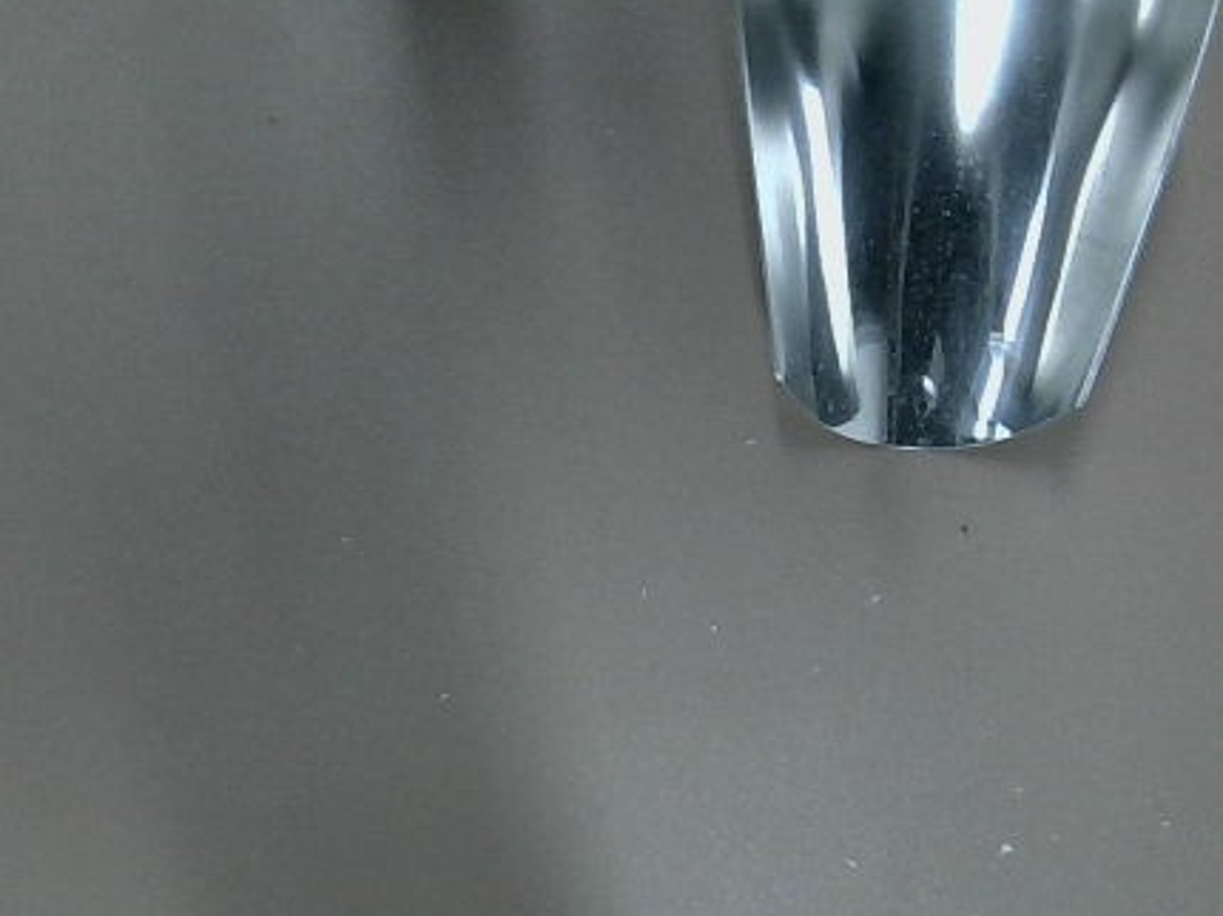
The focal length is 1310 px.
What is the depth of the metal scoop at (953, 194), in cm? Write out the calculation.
Actual size ≈ 8.5 cm
Edge pixels: (757, 194), (1156, 194)
Size in pixels = 1156 - 757 = 399 px
Distance from the camera = focal length · actual size / size in pixels = 1310 · 8.5 / 399 = 27.9 cm
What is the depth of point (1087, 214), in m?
0.28
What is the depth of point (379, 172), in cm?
30.2
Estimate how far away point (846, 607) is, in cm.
31.6
